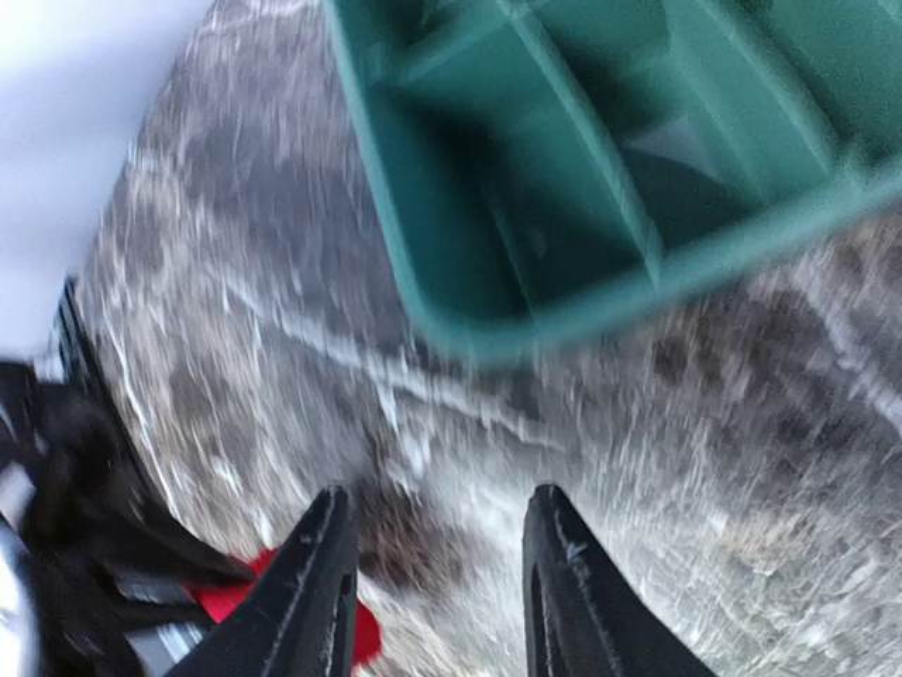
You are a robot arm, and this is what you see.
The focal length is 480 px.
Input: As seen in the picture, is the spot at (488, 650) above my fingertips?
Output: No
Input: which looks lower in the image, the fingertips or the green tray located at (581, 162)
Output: The fingertips
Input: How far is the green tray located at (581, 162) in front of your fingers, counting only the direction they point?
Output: ~15.6 cm
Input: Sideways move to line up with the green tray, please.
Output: Right 6.0 cm
